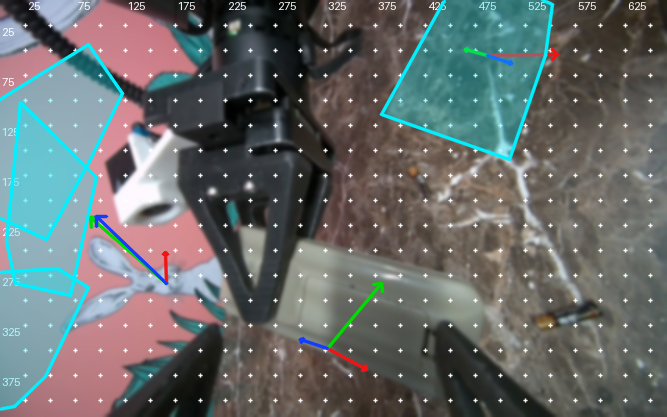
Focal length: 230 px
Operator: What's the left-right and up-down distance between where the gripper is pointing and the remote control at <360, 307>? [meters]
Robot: right 0.016 meters, up 0.000 meters
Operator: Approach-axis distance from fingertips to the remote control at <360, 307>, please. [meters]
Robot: 0.013 meters
